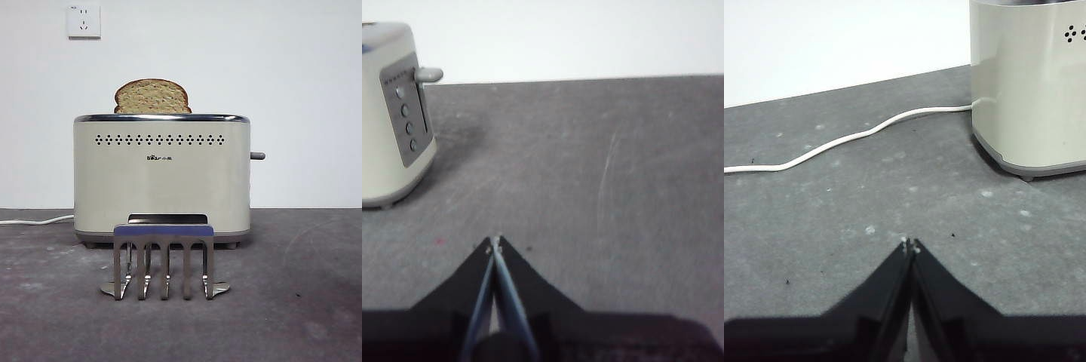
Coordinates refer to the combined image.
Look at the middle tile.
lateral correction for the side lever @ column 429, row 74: Left.
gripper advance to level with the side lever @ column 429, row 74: 11.3 in.
